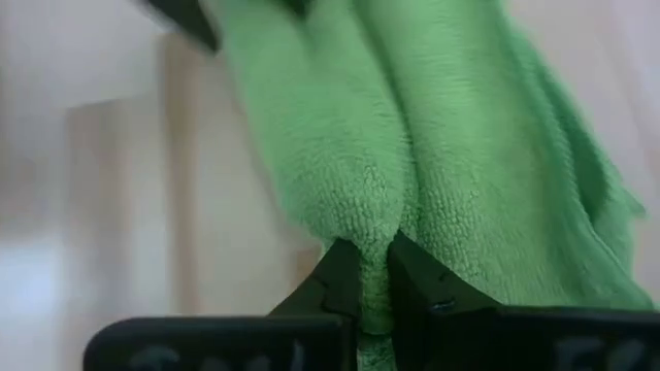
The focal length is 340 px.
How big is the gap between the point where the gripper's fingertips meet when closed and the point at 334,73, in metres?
0.056

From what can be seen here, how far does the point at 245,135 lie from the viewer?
11.0cm

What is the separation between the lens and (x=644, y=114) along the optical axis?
106 mm

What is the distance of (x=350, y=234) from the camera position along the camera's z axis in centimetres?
9.6

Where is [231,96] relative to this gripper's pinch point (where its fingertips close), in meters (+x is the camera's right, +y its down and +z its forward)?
(-0.044, -0.049, 0.004)

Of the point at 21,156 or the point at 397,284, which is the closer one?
the point at 397,284

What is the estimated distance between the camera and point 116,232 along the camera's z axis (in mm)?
105

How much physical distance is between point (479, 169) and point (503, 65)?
3.8 centimetres

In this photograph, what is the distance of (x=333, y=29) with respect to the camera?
0.114 m

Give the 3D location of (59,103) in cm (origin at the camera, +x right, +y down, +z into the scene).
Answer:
(-9.2, -2.9, 11.4)

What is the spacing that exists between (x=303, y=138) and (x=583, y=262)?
9.0cm

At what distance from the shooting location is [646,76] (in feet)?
0.352

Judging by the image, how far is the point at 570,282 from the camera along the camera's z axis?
0.097 metres

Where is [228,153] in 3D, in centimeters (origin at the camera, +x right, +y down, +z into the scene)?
(-3.3, -1.1, 10.9)

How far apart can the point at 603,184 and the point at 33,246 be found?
0.589 ft

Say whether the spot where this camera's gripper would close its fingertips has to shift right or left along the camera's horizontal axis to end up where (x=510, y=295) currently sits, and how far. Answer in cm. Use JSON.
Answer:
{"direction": "right", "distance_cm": 4.2}

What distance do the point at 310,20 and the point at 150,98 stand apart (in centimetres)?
6.1

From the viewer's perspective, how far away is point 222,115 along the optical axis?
4.40 inches

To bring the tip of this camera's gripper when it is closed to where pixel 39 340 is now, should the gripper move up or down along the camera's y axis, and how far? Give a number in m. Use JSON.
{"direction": "down", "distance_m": 0.028}

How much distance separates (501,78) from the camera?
0.359ft

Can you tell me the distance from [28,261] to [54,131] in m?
0.043

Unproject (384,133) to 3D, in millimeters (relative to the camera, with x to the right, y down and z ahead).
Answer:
(17, -17, 104)

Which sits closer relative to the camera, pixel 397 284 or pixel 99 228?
pixel 397 284

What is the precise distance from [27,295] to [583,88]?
190 millimetres
